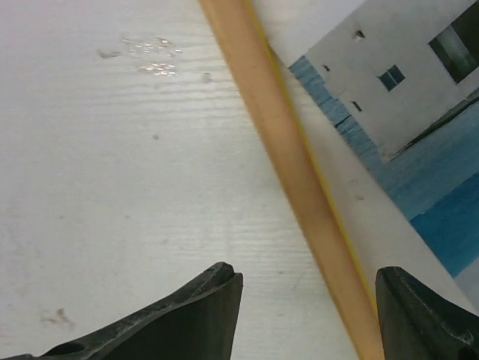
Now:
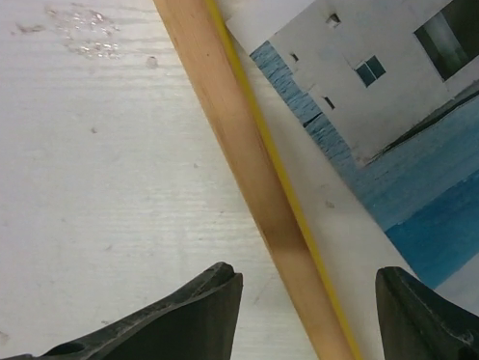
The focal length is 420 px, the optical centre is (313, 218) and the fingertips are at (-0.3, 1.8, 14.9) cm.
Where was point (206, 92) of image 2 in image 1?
[252, 100]
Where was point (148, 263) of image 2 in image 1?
[199, 254]
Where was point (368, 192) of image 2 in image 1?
[393, 185]
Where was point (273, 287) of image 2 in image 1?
[309, 275]
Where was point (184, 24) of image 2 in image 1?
[235, 44]
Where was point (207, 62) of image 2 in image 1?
[253, 74]
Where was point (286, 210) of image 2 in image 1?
[322, 202]
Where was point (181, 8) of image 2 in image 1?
[233, 31]
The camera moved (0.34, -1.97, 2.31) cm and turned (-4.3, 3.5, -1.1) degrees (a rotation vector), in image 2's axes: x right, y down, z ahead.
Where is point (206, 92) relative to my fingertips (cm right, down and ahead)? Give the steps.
Same point in image 1: (252, 100)
Lens distortion: small
Corrected for the turn = (252, 100) rotated by (4.3, -3.5, 1.1) degrees = (226, 62)
Shift in y = 62 - 92 = -30 px
Pixels from centre = 62 - 218 = -156 px
Depth = (focal length * move down - pixels from centre * move ahead) / shift = (420 * (-1.97) - (-156) * 2.31) / (-30) = (-827.4 - (-360.36)) / (-30) = -467.04 / (-30) = 15.6 cm
Right of the camera = (x - centre x) * depth / focal length = (206 - 313) * 15.6 / 420 = -4.0 cm
Down from the camera = (y - centre y) * depth / focal length = (92 - 218) * 15.6 / 420 = -4.7 cm
Offset = (right, down, depth) - fingertips = (-4.0, -4.7, 15.6) - (-0.3, 1.8, 14.9) = (-3.7, -6.5, 0.7) cm
If I closed now, would that point be between the fingertips? no
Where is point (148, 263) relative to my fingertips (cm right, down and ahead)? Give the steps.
Same point in image 1: (199, 254)
Lens distortion: small
Corrected for the turn = (199, 254) rotated by (4.3, -3.5, 1.1) degrees = (171, 220)
Shift in y = 220 - 263 = -43 px
Pixels from centre = 220 - 218 = 2 px
Depth = (focal length * move down - pixels from centre * move ahead) / shift = (420 * (-1.97) - 2 * 2.31) / (-43) = (-827.4 - 4.62) / (-43) = -832.02 / (-43) = 19.3 cm
Right of the camera = (x - centre x) * depth / focal length = (148 - 313) * 19.3 / 420 = -7.6 cm
Down from the camera = (y - centre y) * depth / focal length = (263 - 218) * 19.3 / 420 = 2.1 cm
Offset = (right, down, depth) - fingertips = (-7.6, 2.1, 19.3) - (-0.3, 1.8, 14.9) = (-7.3, 0.3, 4.4) cm
If I closed now, would that point be between the fingertips? no
